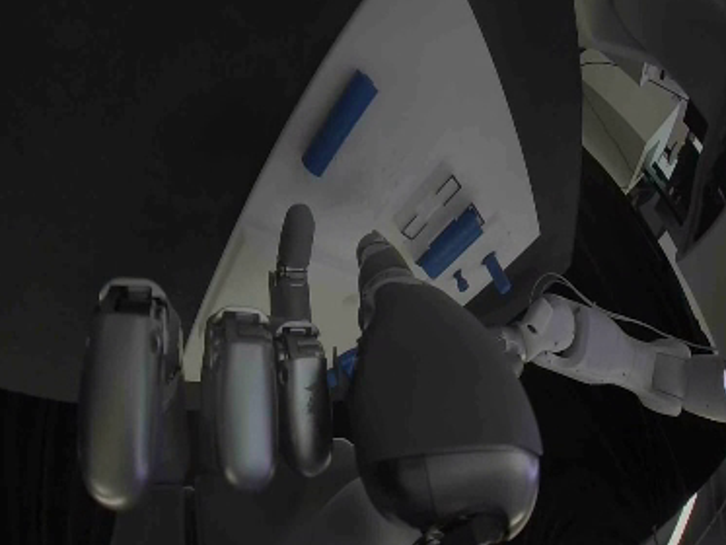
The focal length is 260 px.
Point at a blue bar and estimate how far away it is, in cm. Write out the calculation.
Pixel: (355, 98)
Opposite edges: (307, 170), (369, 78)
Span in the image = √((369 − 307)² + (170 − 78)²) = 111 px
True span ≈ 5.0 cm
Distance = focal length × true span / span in the image = 260 × 5.0 / 111 = 11.7 cm
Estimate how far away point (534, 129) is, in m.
0.18
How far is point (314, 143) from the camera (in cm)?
13.2
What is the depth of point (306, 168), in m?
0.14
